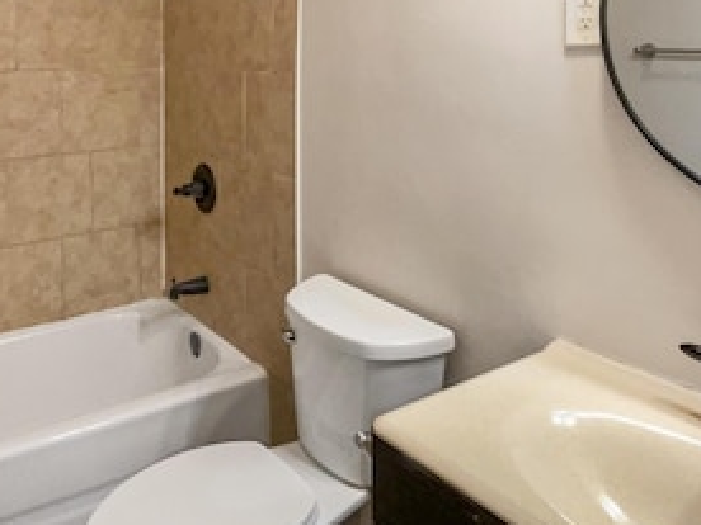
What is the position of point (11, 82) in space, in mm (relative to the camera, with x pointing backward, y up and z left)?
(-2036, 597, 1142)

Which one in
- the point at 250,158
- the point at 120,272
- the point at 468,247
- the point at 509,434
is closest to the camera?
the point at 509,434

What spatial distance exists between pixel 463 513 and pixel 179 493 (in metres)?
0.71

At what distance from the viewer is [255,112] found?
76.8 inches

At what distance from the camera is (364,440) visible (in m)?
1.54

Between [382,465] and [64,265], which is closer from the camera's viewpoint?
[382,465]

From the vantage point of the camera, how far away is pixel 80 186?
230cm

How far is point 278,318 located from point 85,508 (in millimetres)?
724

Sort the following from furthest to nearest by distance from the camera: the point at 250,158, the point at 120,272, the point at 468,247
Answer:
1. the point at 120,272
2. the point at 250,158
3. the point at 468,247

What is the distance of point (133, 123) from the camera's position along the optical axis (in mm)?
2357

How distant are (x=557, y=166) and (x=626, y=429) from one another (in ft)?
1.46

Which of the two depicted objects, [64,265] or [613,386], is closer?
[613,386]

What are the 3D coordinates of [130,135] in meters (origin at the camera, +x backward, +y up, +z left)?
(-2.37, 0.47, 0.83)

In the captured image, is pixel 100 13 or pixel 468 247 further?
pixel 100 13

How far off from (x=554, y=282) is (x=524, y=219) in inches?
5.0

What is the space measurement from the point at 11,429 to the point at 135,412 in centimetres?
73

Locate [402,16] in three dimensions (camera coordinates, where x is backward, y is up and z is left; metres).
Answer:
(-1.48, 0.56, -0.11)

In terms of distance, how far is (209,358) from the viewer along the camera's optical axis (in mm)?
2293

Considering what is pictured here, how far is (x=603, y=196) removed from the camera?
4.13 feet

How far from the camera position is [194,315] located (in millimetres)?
2444

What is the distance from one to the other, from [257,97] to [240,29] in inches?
9.2

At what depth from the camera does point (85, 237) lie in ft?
7.74

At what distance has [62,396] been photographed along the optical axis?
2395 mm
